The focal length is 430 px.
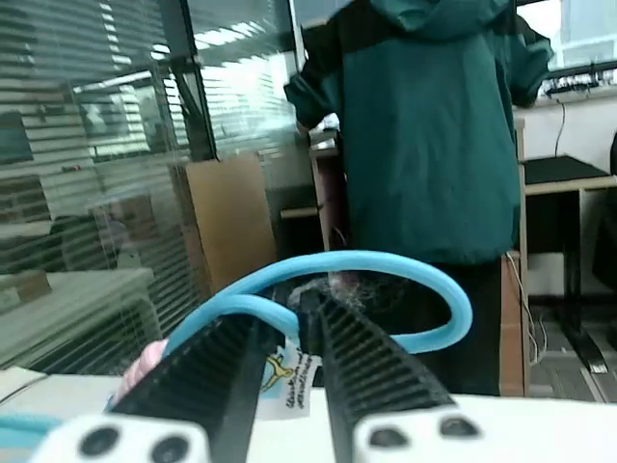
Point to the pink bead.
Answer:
[146, 361]

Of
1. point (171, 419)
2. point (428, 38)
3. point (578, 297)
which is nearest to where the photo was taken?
point (171, 419)

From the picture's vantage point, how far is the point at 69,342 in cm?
90.6

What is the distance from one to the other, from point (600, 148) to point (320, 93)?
4.908ft

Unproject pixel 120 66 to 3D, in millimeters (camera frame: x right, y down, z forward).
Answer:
(-498, -412, 1086)

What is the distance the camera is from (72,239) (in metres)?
0.934

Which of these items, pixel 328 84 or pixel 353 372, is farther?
pixel 328 84

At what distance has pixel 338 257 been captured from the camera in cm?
13.5

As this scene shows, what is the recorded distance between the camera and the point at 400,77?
831 mm

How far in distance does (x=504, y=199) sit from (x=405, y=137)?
0.757ft

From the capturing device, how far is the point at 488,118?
0.825 m

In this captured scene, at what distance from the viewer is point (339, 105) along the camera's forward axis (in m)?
0.941

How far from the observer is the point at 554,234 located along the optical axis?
1.707m

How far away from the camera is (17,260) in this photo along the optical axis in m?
0.823

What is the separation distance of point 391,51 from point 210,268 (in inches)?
32.44

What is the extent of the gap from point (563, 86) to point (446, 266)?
1.486 meters

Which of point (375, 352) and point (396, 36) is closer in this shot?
point (375, 352)

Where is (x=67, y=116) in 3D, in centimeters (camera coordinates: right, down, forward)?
(-54.7, -25.0, 94.2)
